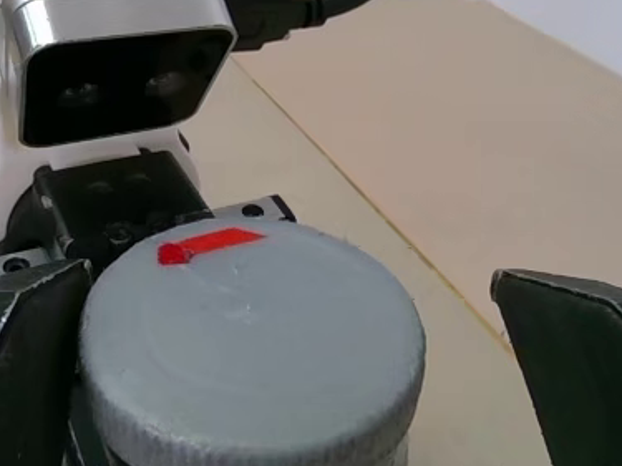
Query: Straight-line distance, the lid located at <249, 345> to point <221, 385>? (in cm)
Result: Approx. 0.7 cm.
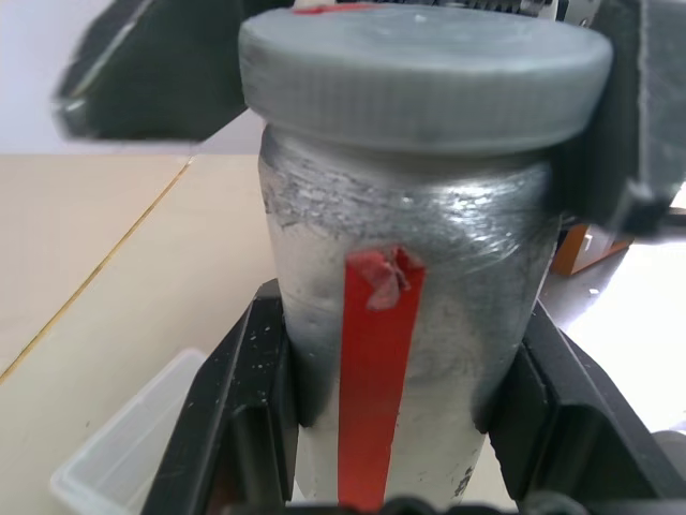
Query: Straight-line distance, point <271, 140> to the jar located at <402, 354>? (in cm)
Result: Approx. 3.5 cm.
